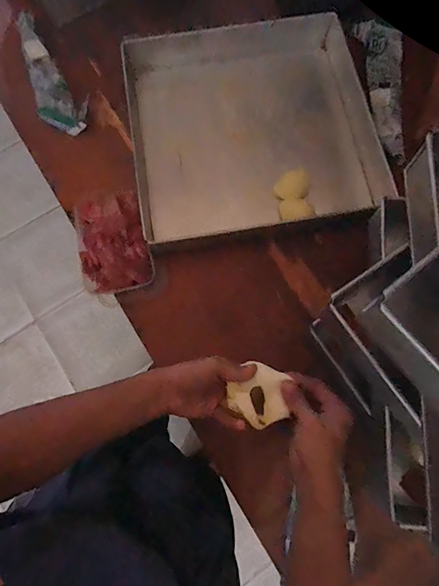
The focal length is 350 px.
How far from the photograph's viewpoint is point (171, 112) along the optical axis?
699 millimetres

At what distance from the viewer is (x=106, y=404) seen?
1.288 ft

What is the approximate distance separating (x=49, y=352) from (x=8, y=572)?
1316mm

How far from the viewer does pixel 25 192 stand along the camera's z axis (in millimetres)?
1624

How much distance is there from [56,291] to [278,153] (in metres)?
1.161

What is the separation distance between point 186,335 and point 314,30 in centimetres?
61.4

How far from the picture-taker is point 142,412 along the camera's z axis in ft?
1.305

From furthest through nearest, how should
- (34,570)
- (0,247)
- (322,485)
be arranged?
1. (0,247)
2. (322,485)
3. (34,570)

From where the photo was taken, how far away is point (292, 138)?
0.670m

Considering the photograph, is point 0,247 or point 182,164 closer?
point 182,164

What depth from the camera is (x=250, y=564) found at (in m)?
0.722

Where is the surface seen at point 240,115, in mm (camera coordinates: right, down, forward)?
(40, -342, 683)

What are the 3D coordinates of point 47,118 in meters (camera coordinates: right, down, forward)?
(-0.313, -0.318, 0.648)

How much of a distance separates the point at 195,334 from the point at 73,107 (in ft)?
1.572

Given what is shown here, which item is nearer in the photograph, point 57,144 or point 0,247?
point 57,144

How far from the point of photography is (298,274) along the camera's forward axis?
1.972ft

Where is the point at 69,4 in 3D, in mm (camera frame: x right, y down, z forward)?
(-313, -601, 741)

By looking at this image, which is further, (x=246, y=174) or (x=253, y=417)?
(x=246, y=174)

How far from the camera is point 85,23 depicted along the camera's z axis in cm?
75.2

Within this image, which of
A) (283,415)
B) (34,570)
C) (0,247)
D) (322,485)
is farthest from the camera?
(0,247)

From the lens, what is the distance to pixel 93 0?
748 millimetres

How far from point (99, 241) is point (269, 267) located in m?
0.288

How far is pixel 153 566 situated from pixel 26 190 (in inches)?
66.56
